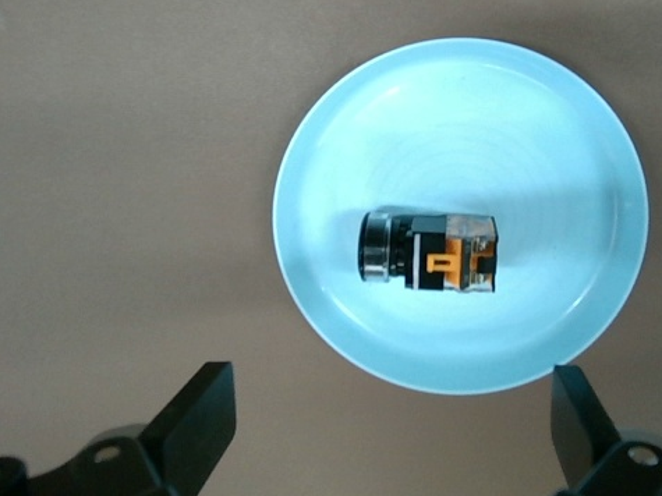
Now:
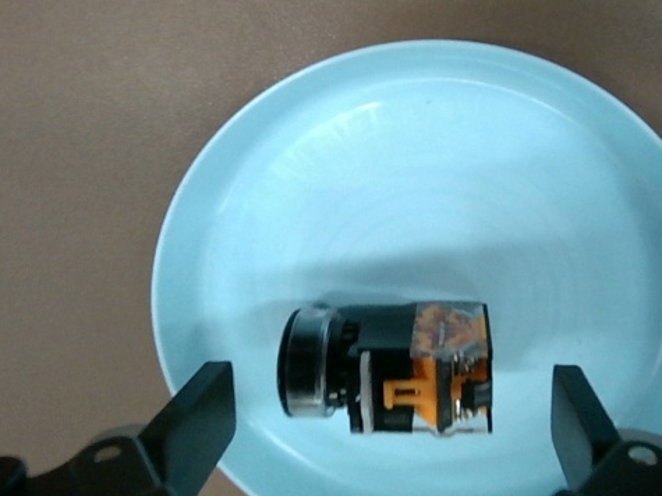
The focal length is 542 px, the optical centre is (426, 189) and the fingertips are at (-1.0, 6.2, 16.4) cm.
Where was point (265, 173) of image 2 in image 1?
[351, 121]
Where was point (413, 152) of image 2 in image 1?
[450, 111]
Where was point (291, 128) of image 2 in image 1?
[371, 92]
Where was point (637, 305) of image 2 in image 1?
[593, 224]
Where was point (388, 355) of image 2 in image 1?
[431, 237]
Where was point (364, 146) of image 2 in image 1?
[418, 106]
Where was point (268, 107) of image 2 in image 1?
[360, 77]
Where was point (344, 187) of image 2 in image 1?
[403, 132]
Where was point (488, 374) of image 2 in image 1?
[494, 253]
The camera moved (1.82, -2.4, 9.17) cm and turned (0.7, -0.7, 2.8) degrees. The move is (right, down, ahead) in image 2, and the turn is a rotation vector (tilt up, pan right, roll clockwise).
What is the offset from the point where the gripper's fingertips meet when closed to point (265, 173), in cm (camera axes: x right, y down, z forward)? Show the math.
Match in image 1: (351, 121)
Lens distortion: small
Corrected for the turn = (351, 121) rotated by (-0.7, 0.7, -2.8) degrees = (355, 131)
Disparity in x = 355 - 265 = 90 px
Pixels from centre = 355 - 426 = -71 px
Depth = (focal length · move right - pixels from centre · move ahead) / disparity = (542 · 1.82 - (-71) · 9.17) / 90 = (986.44 - (-651.07)) / 90 = 1637.51 / 90 = 18.2 cm
Right of the camera = (x - centre x) · depth / focal length = (265 - 426) · 18.2 / 542 = -5.4 cm
Down from the camera = (y - centre y) · depth / focal length = (173 - 189) · 18.2 / 542 = -0.5 cm
From the fingertips = (right, down, depth) - fingertips = (-5.4, -0.5, 18.2) - (-1.0, 6.2, 16.4) = (-4.4, -6.7, 1.8) cm
Between the fingers? no
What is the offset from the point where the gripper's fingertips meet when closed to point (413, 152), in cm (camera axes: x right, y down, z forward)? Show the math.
Match in image 1: (450, 111)
Lens distortion: small
Corrected for the turn = (450, 111) rotated by (-0.7, 0.7, -2.8) degrees = (453, 116)
Disparity in x = 453 - 413 = 40 px
Pixels from centre = 453 - 426 = 27 px
Depth = (focal length · move right - pixels from centre · move ahead) / disparity = (542 · 1.82 - 27 · 9.17) / 40 = (986.44 - 247.59) / 40 = 738.85 / 40 = 18.5 cm
Right of the camera = (x - centre x) · depth / focal length = (413 - 426) · 18.5 / 542 = -0.4 cm
Down from the camera = (y - centre y) · depth / focal length = (152 - 189) · 18.5 / 542 = -1.3 cm
From the fingertips = (right, down, depth) - fingertips = (-0.4, -1.3, 18.5) - (-1.0, 6.2, 16.4) = (0.6, -7.5, 2.1) cm
Between the fingers? no
